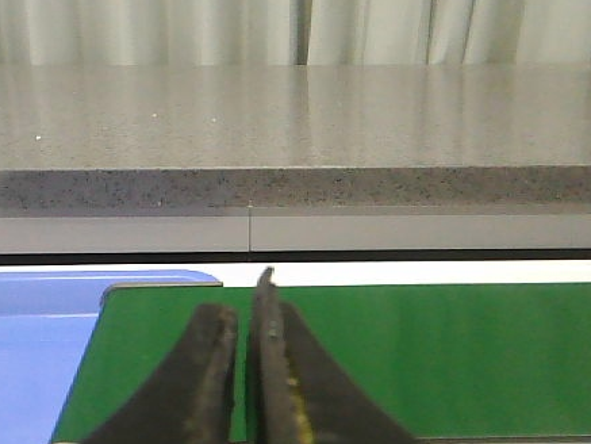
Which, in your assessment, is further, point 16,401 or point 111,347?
point 16,401

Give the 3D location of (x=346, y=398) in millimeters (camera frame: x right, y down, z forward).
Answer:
(6, 21, 82)

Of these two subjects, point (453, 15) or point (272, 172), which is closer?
point (272, 172)

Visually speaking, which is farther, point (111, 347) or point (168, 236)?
point (168, 236)

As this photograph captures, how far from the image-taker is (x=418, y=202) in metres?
0.617

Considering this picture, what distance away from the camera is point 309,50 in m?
1.080

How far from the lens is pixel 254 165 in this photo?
23.66 inches

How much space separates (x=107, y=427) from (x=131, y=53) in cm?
106.3

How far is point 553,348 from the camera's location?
378 mm

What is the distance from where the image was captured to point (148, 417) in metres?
0.076

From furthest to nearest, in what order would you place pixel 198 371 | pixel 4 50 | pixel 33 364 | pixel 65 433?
1. pixel 4 50
2. pixel 33 364
3. pixel 65 433
4. pixel 198 371

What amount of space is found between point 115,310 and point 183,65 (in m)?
0.745

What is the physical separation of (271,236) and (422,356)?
0.279m

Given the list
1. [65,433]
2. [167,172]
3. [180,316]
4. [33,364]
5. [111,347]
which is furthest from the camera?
[167,172]

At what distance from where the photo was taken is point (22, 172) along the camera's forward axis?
57.8 centimetres

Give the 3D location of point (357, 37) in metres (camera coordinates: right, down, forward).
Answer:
(0.101, -0.299, 1.074)

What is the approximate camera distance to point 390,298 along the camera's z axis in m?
0.427

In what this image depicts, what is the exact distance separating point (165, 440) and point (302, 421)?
0.051 ft

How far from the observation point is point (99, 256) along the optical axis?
0.625m

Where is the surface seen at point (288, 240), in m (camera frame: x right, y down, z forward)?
(-0.007, 0.017, 0.629)

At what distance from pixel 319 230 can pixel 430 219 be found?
103mm

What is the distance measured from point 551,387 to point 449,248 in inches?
11.95

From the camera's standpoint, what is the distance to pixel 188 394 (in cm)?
8.2
